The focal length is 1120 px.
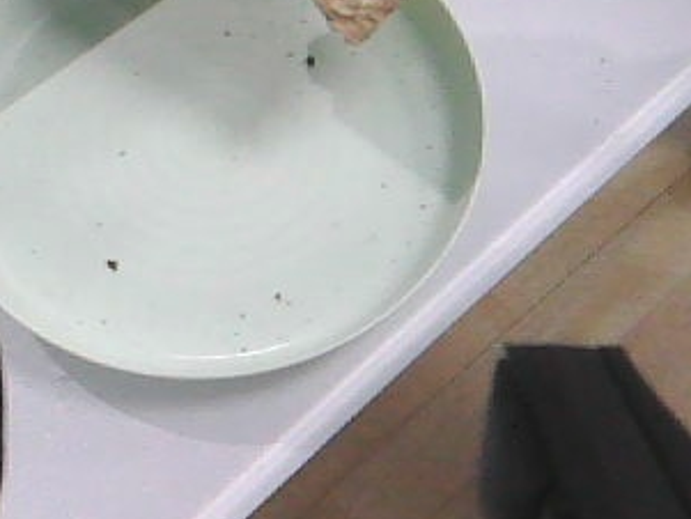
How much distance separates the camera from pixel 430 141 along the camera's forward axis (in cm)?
38.4

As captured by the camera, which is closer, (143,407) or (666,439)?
(666,439)

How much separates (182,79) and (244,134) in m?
0.03

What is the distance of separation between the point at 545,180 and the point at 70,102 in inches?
6.53

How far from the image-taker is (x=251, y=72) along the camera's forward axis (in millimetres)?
394

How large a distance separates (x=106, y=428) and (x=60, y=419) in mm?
15

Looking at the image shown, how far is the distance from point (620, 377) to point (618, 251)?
114.7 cm

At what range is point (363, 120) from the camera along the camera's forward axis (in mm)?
387

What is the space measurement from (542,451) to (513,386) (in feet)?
0.03

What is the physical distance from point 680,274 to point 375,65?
889 millimetres

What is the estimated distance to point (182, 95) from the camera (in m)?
0.39

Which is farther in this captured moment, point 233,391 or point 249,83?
point 249,83

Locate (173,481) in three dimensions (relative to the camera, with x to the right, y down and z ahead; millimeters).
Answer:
(-52, 66, 345)

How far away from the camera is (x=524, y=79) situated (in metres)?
0.40

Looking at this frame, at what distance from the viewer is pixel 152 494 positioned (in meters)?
0.34

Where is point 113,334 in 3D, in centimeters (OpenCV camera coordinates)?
(-7.3, 2.3, 35.3)

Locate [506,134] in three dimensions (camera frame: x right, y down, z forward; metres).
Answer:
(0.055, -0.043, 0.393)

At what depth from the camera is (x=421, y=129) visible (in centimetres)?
38.7

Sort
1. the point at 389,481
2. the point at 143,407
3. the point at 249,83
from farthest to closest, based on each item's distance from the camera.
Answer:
the point at 389,481
the point at 249,83
the point at 143,407

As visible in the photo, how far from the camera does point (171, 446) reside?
13.73 inches

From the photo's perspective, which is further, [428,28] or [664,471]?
[428,28]

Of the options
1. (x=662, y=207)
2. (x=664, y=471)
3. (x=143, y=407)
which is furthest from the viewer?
(x=662, y=207)

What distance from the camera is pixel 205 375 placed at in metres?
0.34
